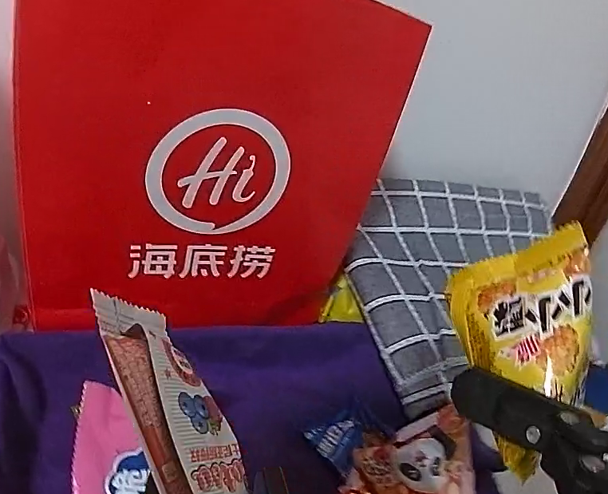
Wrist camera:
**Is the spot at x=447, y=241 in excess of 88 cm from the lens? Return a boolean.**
false

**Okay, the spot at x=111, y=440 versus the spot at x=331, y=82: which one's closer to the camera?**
spot at x=111, y=440

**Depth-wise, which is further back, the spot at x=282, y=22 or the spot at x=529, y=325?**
spot at x=282, y=22

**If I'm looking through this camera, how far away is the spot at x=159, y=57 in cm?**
22.1

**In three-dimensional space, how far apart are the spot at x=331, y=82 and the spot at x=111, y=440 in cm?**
22.3

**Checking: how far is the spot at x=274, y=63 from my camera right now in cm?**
24.9

